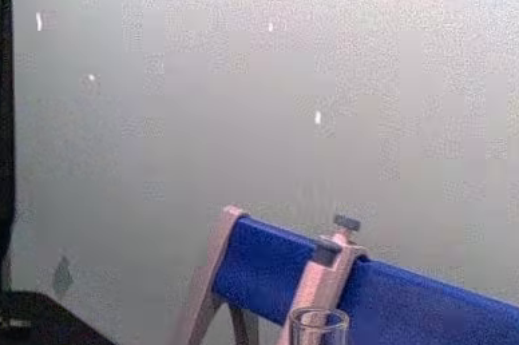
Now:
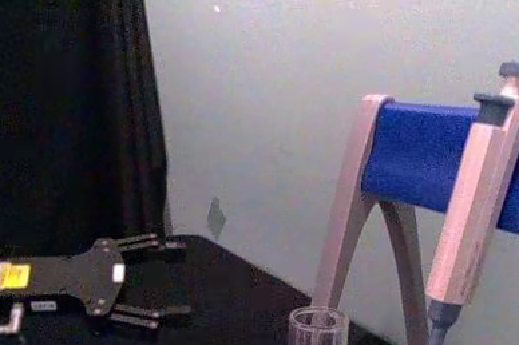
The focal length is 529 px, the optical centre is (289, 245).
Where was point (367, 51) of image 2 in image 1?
[231, 154]
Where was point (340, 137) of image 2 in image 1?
[198, 224]
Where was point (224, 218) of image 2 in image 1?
[71, 279]
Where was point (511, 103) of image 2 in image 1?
[340, 249]
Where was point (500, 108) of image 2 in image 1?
[331, 253]
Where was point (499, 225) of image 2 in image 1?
[324, 344]
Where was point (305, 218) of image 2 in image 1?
[156, 294]
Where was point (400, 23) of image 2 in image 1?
[262, 138]
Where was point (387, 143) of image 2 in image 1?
[238, 253]
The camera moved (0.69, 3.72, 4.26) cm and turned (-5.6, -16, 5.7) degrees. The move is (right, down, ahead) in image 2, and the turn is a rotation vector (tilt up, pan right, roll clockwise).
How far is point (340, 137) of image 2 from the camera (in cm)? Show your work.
Match in image 1: (198, 224)
Lens distortion: small
Without the rotation = (198, 224) rotated by (5.6, 16, -5.7) degrees = (342, 174)
Shift in y = 174 − 137 = 37 px
Pixels from centre = 174 − 245 = -71 px
Depth = (focal length × move down − pixels from centre × move ahead) ÷ shift = (529 × 3.72 − (-71) × 4.26) ÷ 37 = (1967.88 − (-302.46)) ÷ 37 = 2270.34 ÷ 37 = 61.4 cm
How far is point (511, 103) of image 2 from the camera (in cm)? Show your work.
Match in image 1: (340, 249)
Lens distortion: small
Without the rotation = (340, 249) rotated by (5.6, 16, -5.7) degrees = (495, 182)
Shift in y = 182 − 103 = 79 px
Pixels from centre = 182 − 245 = -63 px
Depth = (focal length × move down − pixels from centre × move ahead) ÷ shift = (529 × 3.72 − (-63) × 4.26) ÷ 79 = (1967.88 − (-268.38)) ÷ 79 = 2236.26 ÷ 79 = 28.3 cm
